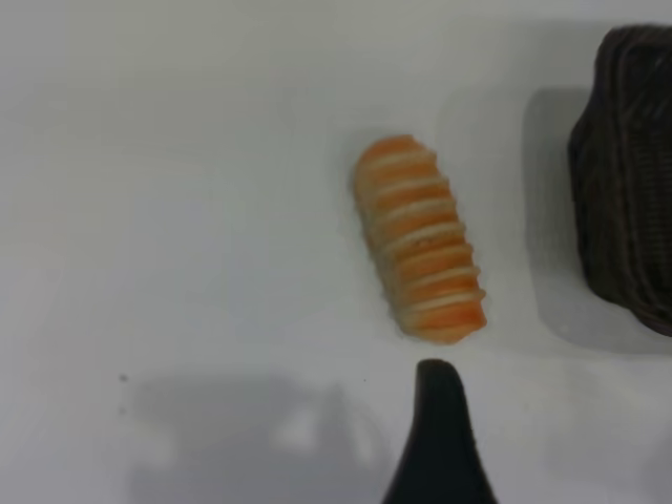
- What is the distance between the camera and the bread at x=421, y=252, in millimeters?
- It's about 410 millimeters away.
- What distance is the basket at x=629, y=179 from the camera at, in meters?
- Approximately 0.378 meters.
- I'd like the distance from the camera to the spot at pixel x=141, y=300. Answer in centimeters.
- Somewhere near 42.0 centimeters.
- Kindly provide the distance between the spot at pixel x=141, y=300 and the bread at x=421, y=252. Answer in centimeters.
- That's roughly 18.4 centimeters.
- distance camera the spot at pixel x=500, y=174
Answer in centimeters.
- It's roughly 47.7 centimeters from the lens.
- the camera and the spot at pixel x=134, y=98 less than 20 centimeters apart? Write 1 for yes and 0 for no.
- 0
